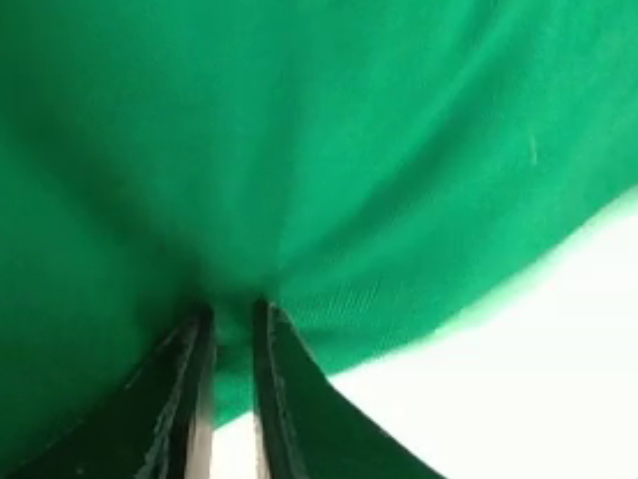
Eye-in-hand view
<question>When you look at this picture and think about how far things are from the camera, which would you say is nearer, the point at (593, 381) or the point at (471, 14)?</question>
<answer>The point at (471, 14)</answer>
<question>Please determine how far apart the point at (491, 111) and the point at (399, 272) are.</question>
<answer>1.4 in</answer>
<question>camera to the point at (367, 180) distance pls</question>
<answer>6.3 in</answer>
<question>Report the depth value at the point at (399, 272).</question>
<answer>7.0 in</answer>
<question>Which is closer: the point at (450, 74), the point at (84, 104)?</question>
<answer>The point at (84, 104)</answer>
<question>More than 3 in between the camera and the point at (491, 111)? Yes or no?</question>
<answer>Yes</answer>
